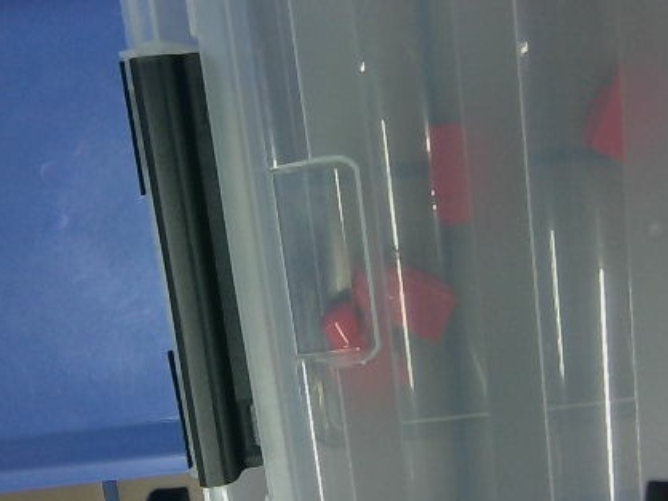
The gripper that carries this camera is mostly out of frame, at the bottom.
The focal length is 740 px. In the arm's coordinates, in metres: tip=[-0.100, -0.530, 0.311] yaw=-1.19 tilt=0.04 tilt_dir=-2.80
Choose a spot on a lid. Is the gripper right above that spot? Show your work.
Lid: pixel (2, 279)
Going straight down, the gripper lands at: (380, 251)
Error right in the picture ~ -0.237 m
Error up in the picture ~ -0.014 m
Picture right, in the arm's axes = (cos(yaw), sin(yaw)) = (cos(-1.19), sin(-1.19)) = (0.372, -0.928)
Picture up, in the arm's axes = (-sin(yaw), cos(yaw)) = (0.928, 0.372)
Move = error right * picture right + error up * picture up = -0.237 * (0.372, -0.928) + (-0.014) * (0.928, 0.372) = (-0.101, 0.215) m
New position = tip + move = (-0.100, -0.530) + (-0.101, 0.215) = (-0.201, -0.315) m
Distance to move = sqrt((-0.101)**2 + 0.215**2) = 0.238 m
Lined up (within 0.02 m)? 0.238 >= 0.02, so no
